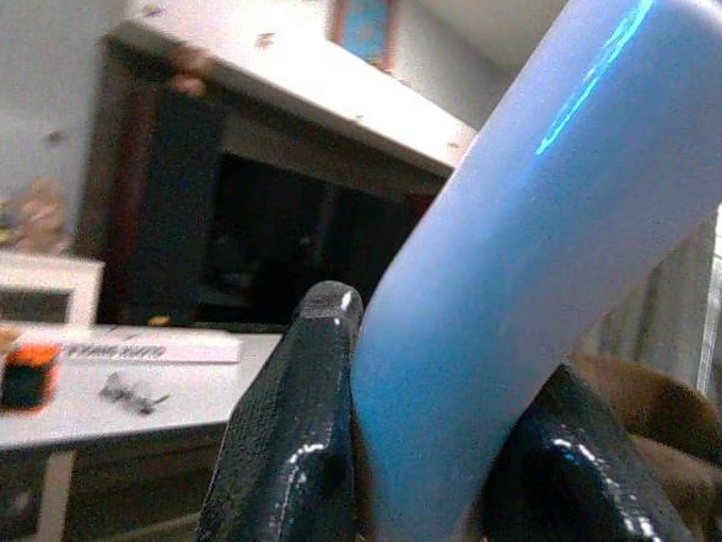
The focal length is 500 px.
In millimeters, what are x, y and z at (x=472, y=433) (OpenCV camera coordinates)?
(14, 20, 61)

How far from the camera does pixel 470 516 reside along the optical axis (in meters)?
0.07

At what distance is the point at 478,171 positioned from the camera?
0.06 meters

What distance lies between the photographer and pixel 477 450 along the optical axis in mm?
62

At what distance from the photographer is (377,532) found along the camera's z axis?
68 millimetres

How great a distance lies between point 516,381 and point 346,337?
0.079ft

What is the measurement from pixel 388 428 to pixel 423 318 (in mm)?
15

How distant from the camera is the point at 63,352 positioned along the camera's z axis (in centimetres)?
96.0

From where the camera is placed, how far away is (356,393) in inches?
2.56

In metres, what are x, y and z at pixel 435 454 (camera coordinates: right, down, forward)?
(0.009, 0.023, 0.062)

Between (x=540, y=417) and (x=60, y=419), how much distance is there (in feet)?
3.04

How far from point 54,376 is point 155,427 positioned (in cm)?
24.1

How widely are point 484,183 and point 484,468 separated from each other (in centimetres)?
3.6

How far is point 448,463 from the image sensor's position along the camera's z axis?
62mm

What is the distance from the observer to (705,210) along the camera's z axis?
2.46 inches

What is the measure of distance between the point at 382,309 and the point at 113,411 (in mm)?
915

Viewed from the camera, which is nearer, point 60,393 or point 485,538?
point 485,538

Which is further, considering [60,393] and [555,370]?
[60,393]

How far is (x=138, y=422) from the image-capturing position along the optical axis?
828 millimetres

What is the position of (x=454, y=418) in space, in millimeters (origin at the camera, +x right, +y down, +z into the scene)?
(11, 18, 61)

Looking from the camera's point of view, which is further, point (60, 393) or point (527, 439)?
point (60, 393)
